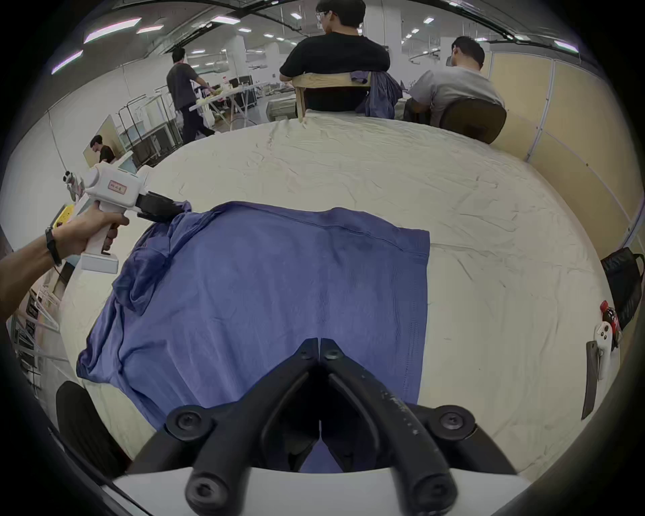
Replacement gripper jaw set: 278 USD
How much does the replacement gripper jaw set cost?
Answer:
The replacement gripper jaw set costs 278 USD.
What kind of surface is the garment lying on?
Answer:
It's lying on a round table with a wrinkled, cream-coloured cover.
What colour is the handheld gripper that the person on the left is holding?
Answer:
It's mostly white, with a black tip.
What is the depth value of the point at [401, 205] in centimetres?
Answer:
28.3 centimeters
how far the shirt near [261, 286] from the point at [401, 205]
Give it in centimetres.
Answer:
24.1 centimeters
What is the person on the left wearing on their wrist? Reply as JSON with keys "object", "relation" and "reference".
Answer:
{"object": "dark band", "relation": "on", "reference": "wrist of the person on the left"}
